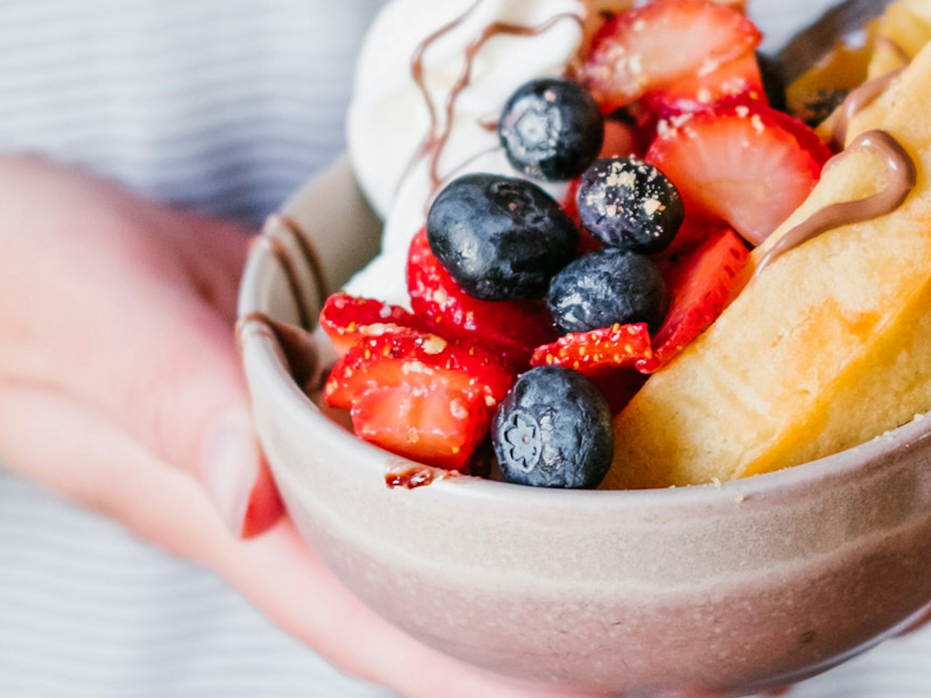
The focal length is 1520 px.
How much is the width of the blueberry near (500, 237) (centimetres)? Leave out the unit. 1.8
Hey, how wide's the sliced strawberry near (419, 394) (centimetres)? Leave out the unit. 2.4
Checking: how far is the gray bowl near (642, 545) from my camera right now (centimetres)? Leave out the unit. 19.6
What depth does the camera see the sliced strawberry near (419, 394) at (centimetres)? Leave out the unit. 20.9
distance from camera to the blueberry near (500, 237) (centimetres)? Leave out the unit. 21.9
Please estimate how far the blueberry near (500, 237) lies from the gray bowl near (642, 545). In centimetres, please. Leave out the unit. 5.0
